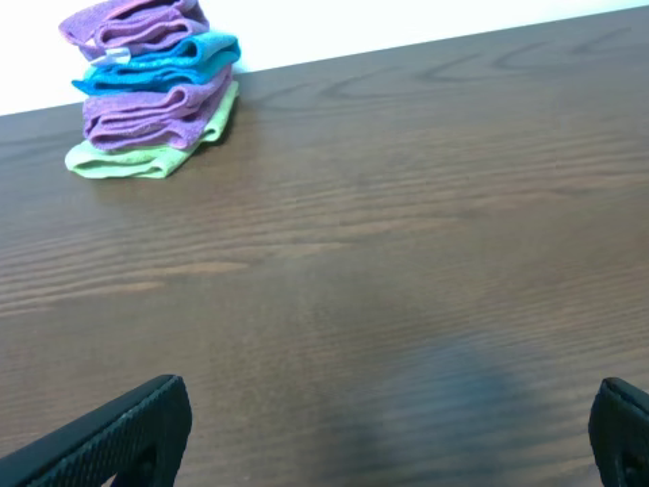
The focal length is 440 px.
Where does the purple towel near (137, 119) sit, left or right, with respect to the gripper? left
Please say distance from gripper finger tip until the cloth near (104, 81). 44.1 cm
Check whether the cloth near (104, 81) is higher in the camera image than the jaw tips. yes
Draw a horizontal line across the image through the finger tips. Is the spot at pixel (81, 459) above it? no
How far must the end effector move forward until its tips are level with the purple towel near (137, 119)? 33.6 cm
